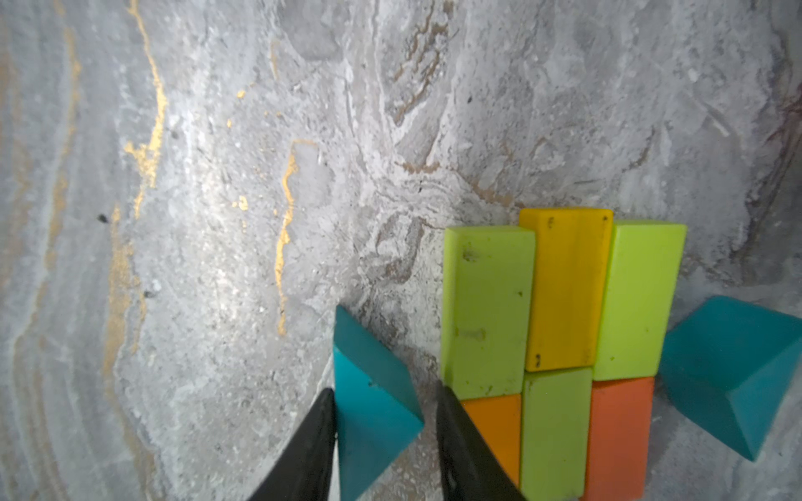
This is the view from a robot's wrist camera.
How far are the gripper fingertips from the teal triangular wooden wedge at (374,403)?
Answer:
Distance is 1.2 centimeters.
